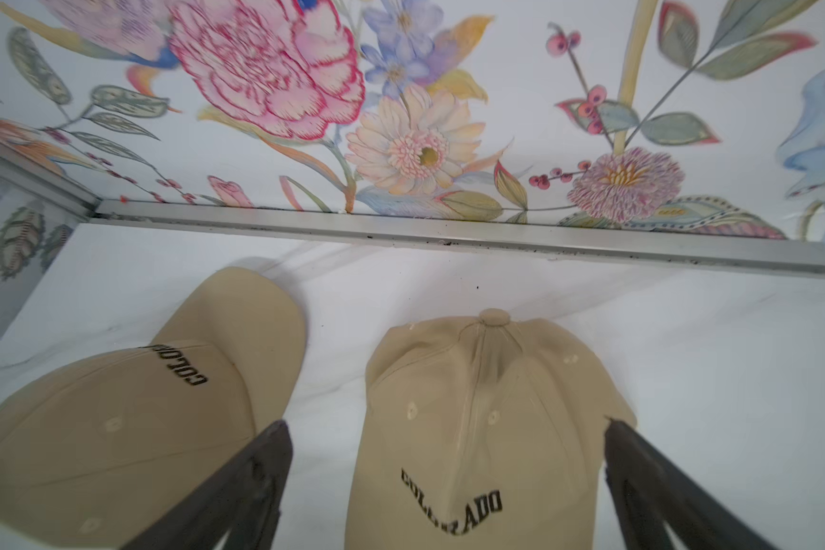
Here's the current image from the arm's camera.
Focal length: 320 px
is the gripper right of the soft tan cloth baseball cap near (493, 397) no
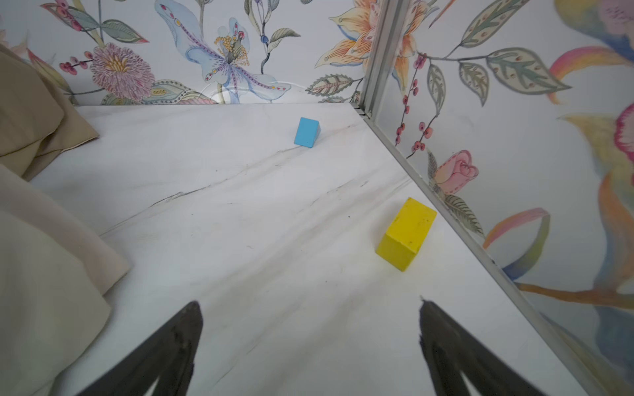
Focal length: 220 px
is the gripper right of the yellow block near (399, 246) no
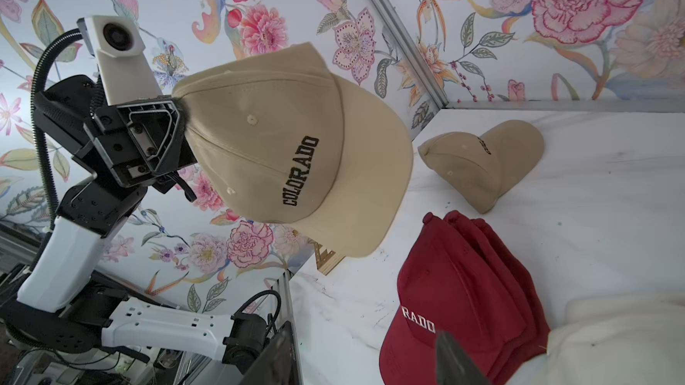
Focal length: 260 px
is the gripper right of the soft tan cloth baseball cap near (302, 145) yes
